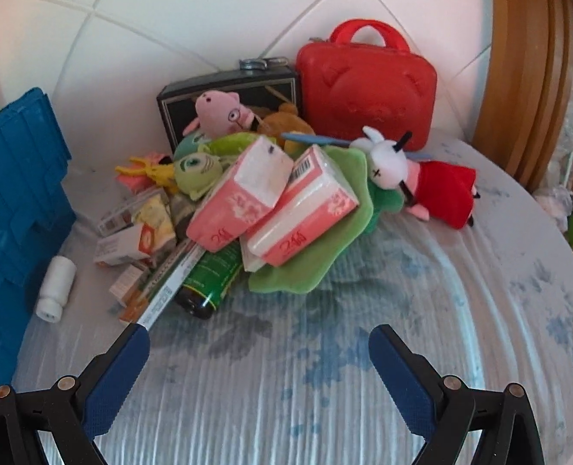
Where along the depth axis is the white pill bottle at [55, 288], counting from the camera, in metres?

0.280 m

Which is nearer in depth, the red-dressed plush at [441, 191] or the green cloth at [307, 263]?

the green cloth

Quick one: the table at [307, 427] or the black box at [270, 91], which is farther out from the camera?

the black box

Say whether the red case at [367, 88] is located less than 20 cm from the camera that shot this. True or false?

false

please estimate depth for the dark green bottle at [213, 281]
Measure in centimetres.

29.5 cm

